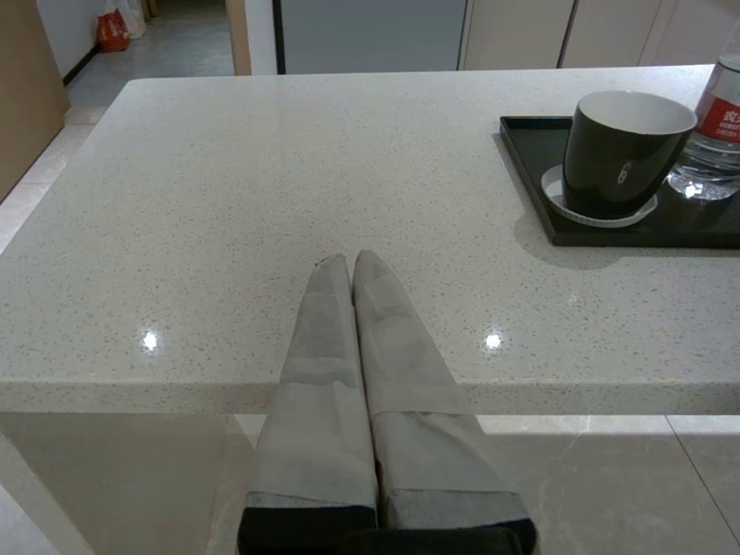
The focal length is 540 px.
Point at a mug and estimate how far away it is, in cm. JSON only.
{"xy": [631, 128], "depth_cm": 44.7}
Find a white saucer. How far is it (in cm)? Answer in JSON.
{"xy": [561, 204], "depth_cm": 50.3}
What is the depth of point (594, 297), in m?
0.432
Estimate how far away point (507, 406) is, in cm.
38.0
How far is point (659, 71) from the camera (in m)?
0.771
